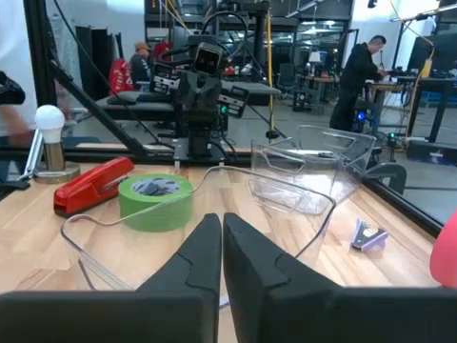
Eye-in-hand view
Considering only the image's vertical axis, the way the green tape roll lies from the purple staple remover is up.
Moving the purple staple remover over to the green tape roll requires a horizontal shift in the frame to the left.
